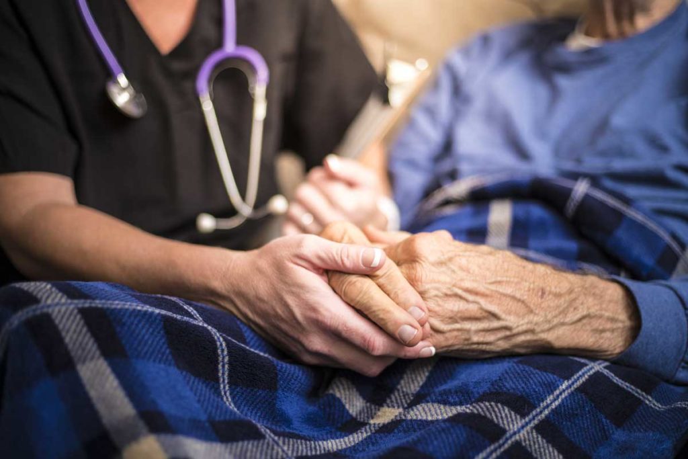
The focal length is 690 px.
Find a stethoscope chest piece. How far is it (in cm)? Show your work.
Location: (125, 97)
Opposite edges: (110, 80), (142, 115)
Apparent span = √((142 − 110)² + (115 − 80)²) = 47 px
True span ≈ 7.0 cm
Depth = focal length × true span ÷ apparent span = 690 × 7.0 ÷ 47 = 102.8 cm
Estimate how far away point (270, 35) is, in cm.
115.5
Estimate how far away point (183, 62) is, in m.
1.074
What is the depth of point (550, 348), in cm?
90.6
